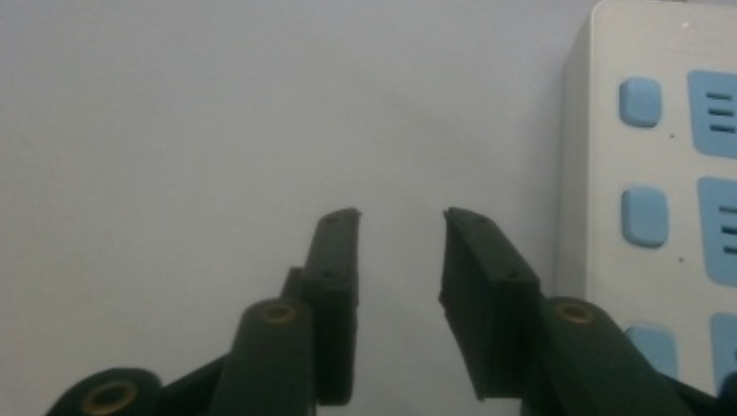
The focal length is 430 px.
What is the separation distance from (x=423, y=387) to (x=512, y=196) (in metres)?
0.08

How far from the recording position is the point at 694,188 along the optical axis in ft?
0.43

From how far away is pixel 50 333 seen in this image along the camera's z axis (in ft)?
0.49

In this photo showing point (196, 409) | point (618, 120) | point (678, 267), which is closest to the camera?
point (196, 409)

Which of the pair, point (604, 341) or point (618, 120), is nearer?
point (604, 341)

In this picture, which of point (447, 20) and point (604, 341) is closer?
point (604, 341)

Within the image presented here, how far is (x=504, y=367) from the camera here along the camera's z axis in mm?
76

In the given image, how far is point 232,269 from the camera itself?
0.16 m

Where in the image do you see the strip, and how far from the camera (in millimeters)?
(680, 176), 133 millimeters

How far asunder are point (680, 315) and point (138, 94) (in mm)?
217

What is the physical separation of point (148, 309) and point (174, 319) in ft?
0.04

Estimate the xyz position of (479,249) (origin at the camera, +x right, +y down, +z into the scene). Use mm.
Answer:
(21, 8, 84)

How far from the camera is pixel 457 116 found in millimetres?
181

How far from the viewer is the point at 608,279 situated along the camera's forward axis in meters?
0.12

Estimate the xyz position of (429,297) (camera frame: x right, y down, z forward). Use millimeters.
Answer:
(21, 31, 151)

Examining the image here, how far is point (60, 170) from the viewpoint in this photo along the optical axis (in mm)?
178

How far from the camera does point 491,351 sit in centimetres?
7.5

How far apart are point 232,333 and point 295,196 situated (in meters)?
0.06
